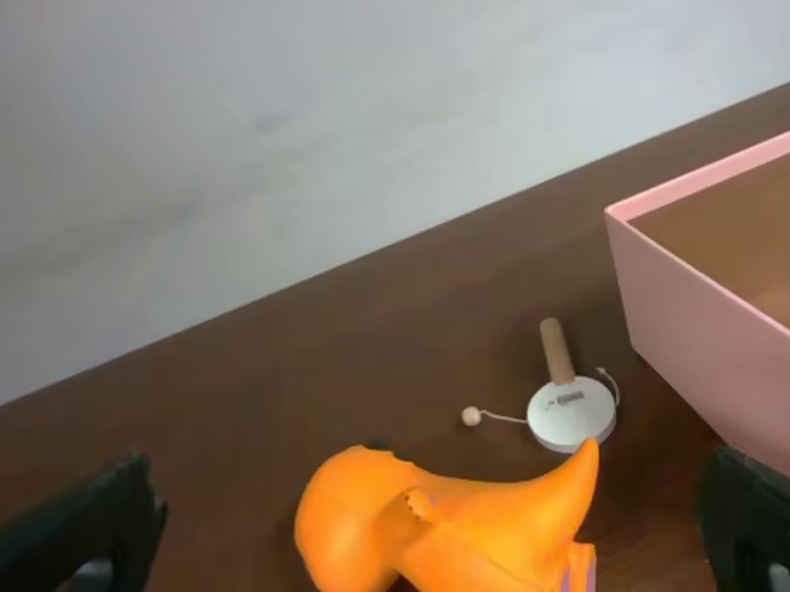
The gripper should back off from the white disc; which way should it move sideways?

Left.

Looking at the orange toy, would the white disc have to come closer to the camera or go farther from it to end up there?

Closer.

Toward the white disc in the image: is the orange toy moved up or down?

Up.

